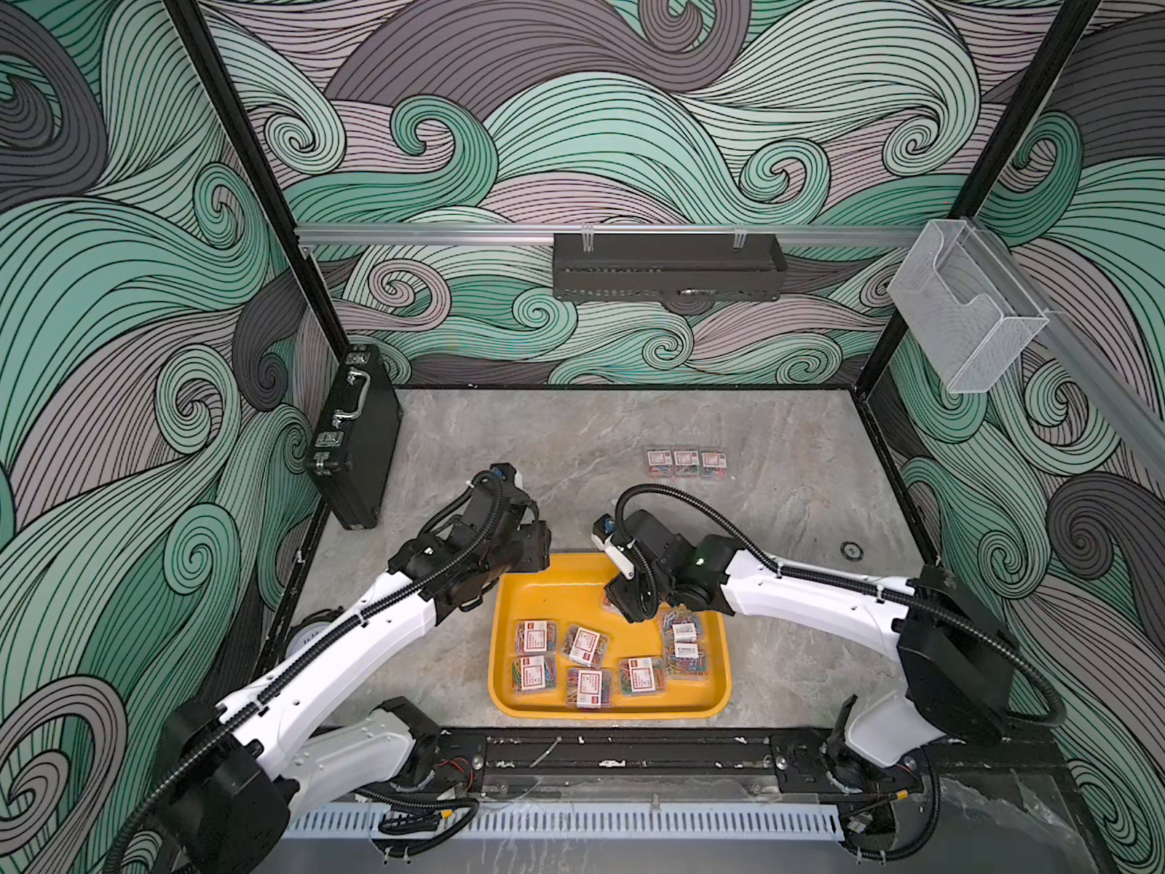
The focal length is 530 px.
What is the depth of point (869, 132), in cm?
85.5
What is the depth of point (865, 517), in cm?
101.1
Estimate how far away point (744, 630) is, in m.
0.873
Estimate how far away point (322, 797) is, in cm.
51.7
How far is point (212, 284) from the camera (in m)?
0.792
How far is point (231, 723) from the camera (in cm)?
40.3
